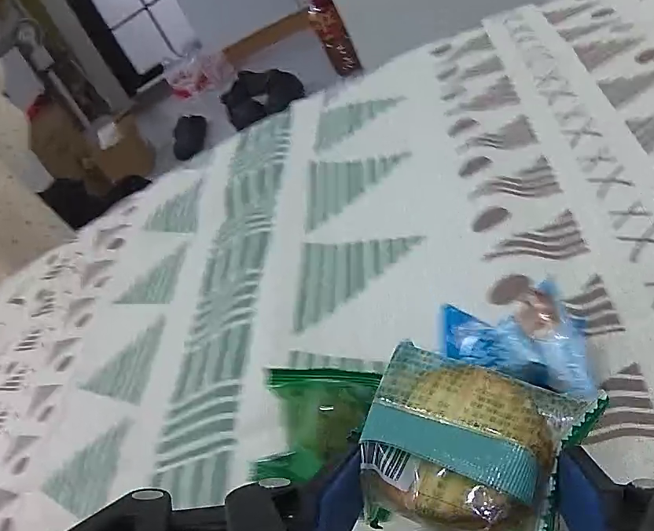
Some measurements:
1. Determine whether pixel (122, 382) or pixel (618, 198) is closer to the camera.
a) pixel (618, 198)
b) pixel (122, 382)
a) pixel (618, 198)
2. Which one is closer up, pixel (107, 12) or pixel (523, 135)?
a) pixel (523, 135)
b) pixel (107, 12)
a) pixel (523, 135)
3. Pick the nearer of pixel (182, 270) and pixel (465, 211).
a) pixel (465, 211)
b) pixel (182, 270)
a) pixel (465, 211)
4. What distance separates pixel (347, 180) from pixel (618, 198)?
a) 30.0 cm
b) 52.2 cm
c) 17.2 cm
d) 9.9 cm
c) 17.2 cm
